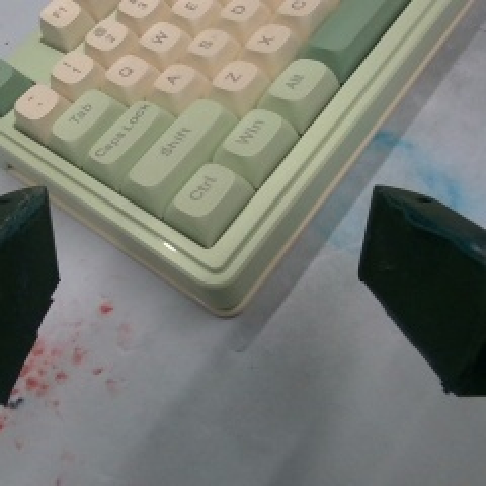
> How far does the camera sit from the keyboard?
14.1 cm
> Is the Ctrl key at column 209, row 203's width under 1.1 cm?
no
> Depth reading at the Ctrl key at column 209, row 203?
12.3 cm
